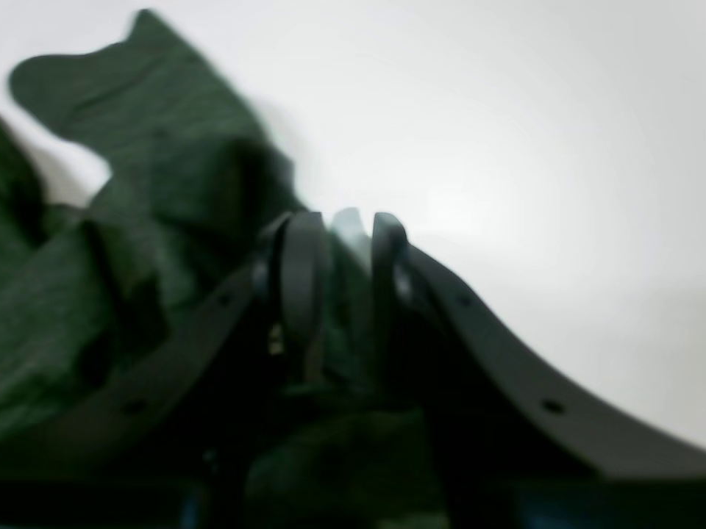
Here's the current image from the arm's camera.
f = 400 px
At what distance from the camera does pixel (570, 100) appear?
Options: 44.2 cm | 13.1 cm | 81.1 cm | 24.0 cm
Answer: 13.1 cm
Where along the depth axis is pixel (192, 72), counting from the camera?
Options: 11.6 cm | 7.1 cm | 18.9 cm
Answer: 11.6 cm
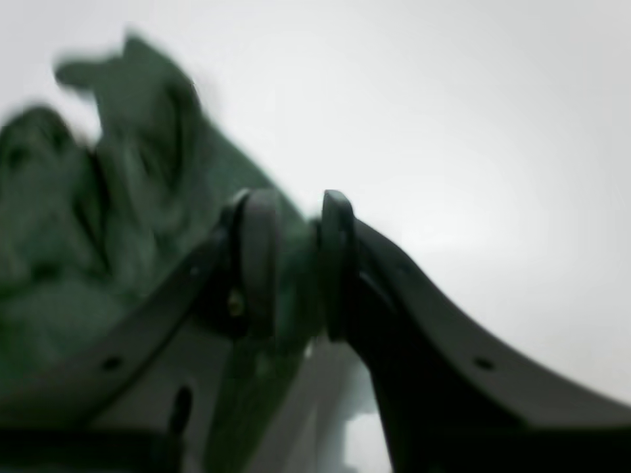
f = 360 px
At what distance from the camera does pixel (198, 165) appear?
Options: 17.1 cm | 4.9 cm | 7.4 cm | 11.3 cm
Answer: 17.1 cm
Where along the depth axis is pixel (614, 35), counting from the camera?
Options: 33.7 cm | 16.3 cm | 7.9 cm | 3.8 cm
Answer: 16.3 cm
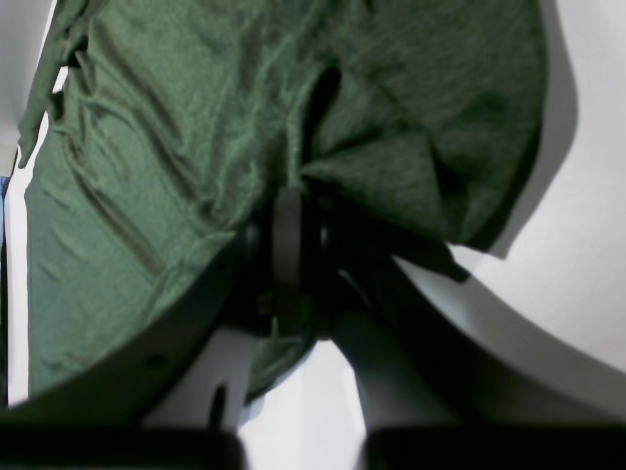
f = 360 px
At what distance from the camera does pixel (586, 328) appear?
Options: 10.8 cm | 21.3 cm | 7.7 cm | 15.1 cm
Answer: 7.7 cm
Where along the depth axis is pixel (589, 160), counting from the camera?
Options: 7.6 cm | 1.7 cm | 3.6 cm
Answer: 7.6 cm
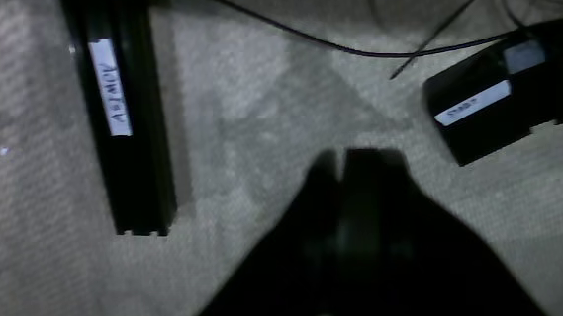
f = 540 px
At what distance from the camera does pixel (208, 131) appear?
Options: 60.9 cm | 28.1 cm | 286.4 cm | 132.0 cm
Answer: 60.9 cm
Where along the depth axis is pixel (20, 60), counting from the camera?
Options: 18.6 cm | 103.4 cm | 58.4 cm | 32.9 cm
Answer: 58.4 cm
